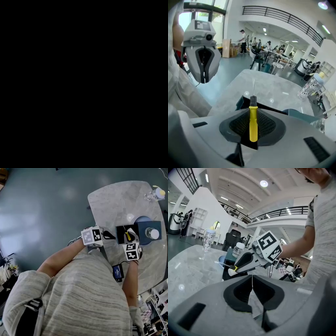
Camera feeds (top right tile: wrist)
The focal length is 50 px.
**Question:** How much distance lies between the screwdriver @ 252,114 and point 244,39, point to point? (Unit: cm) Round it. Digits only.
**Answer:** 361

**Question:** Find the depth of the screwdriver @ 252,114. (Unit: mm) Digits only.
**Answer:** 104

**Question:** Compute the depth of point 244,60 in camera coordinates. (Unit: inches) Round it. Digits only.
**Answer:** 90

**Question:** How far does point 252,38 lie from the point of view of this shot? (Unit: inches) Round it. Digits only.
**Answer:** 116

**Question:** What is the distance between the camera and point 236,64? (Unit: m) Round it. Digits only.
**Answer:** 1.88

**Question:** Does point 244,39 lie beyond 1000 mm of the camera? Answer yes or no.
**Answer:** Yes

